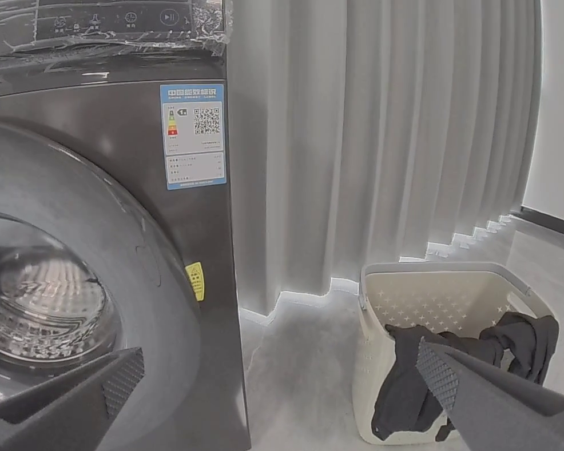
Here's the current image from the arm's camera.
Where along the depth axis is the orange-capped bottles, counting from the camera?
No orange-capped bottles in view.
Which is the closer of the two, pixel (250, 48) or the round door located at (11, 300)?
The round door located at (11, 300).
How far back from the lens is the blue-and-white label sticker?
Approx. 29.4 cm.
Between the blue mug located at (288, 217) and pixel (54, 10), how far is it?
Not in view.
